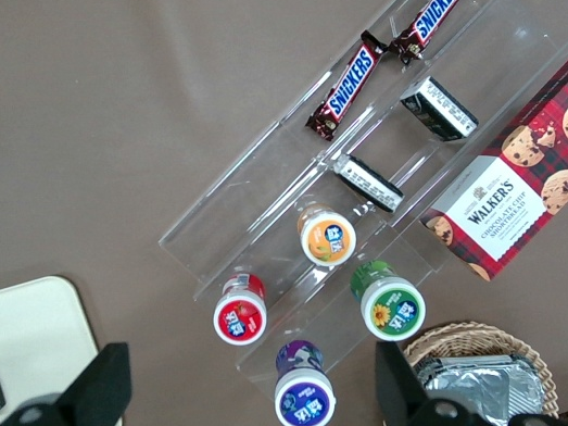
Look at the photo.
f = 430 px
[request] Find the distance between the point at x=355, y=185 and the camera.
[reply] 45.1 cm.
[request] Is the point at x=173, y=243 or the point at x=379, y=384 the nearer one?
[reply] The point at x=379, y=384.
[request] I'm trying to tell which is farther from the camera, the point at x=93, y=208 or the point at x=115, y=389.
[reply] The point at x=93, y=208.
[request] Guess how far the point at x=61, y=98 is from the lens.
[reply] 53.7 cm.
[request] Please report the distance between the lens and the point at x=370, y=248.
[reply] 55.7 cm.
[request] How far is the point at x=355, y=185 away from the point at x=115, y=389?
[reply] 35.5 cm.
